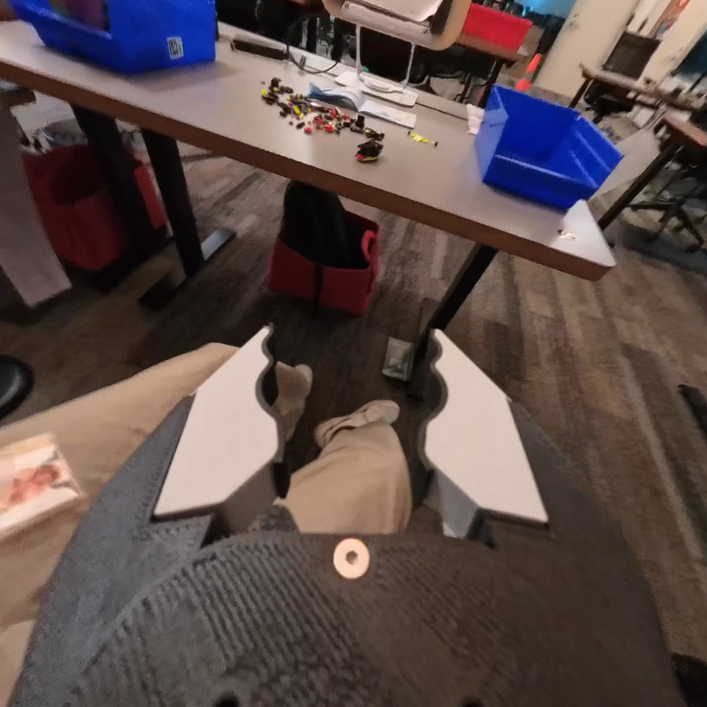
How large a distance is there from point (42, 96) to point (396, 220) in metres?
2.267

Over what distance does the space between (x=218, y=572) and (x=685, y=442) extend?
1860 mm

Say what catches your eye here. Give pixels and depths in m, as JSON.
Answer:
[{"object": "booklet", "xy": [367, 103], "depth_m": 0.726}]

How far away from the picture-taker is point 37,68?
488 mm

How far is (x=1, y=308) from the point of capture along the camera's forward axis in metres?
0.977

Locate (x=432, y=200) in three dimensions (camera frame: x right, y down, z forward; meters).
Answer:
(0.132, -0.255, 0.494)

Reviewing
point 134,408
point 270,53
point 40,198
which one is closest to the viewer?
point 134,408

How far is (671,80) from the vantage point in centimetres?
468.8

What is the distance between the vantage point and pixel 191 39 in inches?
24.67

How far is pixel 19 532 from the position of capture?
0.231m

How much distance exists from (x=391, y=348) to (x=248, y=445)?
1152 millimetres

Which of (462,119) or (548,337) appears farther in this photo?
(548,337)

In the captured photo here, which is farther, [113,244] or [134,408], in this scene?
[113,244]

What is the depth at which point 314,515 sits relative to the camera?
11.89 inches

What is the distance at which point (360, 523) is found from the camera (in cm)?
30.4

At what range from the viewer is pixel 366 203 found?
50.1cm

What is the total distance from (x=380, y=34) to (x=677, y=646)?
3063mm

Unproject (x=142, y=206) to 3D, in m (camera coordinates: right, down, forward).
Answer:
(-0.799, -0.556, 1.124)
